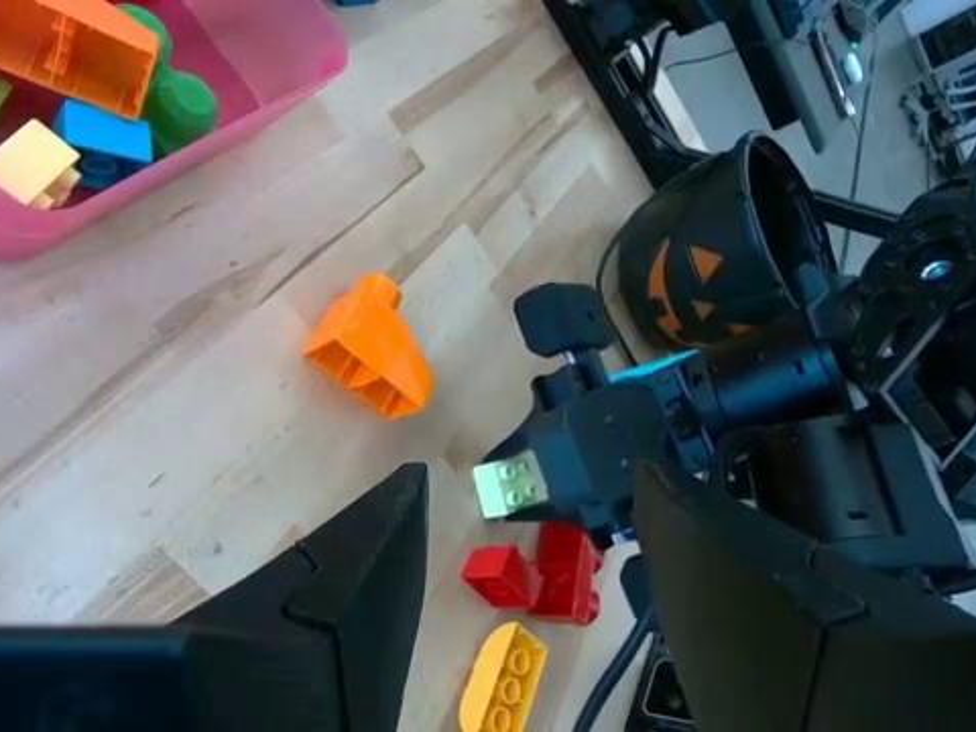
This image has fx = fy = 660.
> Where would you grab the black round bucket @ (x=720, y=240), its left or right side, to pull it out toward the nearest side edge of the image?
right
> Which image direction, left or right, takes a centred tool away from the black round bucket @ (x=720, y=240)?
left
